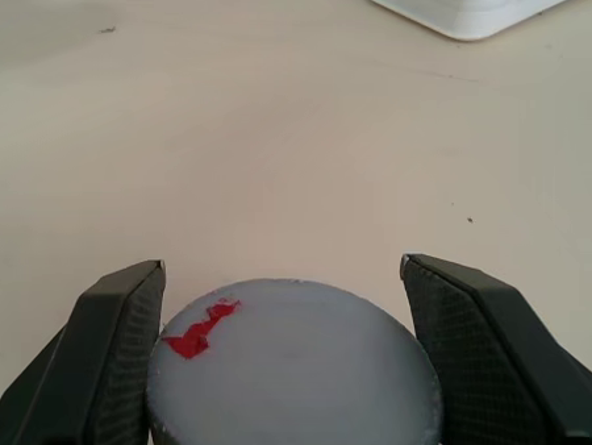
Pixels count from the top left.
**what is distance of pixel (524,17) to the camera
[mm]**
285

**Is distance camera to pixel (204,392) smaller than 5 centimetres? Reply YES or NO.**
NO

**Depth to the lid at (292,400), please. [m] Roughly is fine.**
0.07

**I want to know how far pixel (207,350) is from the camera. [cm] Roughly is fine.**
8

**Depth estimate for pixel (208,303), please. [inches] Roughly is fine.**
4

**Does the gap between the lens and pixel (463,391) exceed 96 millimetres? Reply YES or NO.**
NO

